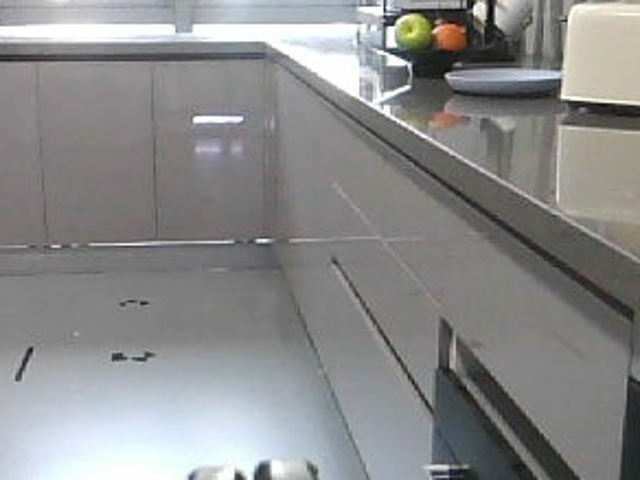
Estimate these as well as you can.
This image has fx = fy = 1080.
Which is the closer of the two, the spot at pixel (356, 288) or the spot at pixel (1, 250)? Going with the spot at pixel (356, 288).
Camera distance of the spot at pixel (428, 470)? About 147 cm.
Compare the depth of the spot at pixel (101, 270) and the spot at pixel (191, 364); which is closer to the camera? That would be the spot at pixel (191, 364).
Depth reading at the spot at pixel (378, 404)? 205 cm from the camera.
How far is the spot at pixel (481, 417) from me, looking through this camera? Its depth is about 132 cm.
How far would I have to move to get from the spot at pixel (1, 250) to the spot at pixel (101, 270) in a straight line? approx 37 cm
